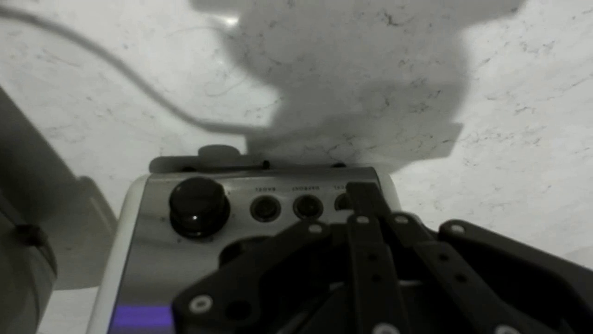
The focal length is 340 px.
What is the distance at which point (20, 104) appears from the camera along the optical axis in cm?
16.7

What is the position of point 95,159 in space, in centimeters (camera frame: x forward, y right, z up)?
(20.1, -12.1, 0.5)

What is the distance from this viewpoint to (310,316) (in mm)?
86

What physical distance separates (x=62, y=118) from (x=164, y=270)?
9.6cm

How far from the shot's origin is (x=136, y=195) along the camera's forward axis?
183mm

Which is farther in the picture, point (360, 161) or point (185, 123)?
point (360, 161)

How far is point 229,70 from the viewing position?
16.2 centimetres

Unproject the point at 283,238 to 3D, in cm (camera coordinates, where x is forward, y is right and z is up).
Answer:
(11.4, -0.5, -2.3)

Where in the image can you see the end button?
(341, 202)

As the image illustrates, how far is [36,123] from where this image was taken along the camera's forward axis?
177 millimetres

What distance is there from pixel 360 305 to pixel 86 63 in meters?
0.155

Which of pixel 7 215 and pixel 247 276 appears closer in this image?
pixel 247 276

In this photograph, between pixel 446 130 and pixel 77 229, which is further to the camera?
pixel 77 229

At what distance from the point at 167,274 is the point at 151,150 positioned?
76mm

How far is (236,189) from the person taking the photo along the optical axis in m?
0.189

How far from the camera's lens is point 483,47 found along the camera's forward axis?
0.541ft

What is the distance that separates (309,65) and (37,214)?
21.8 cm

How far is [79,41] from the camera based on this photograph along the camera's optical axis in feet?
0.474
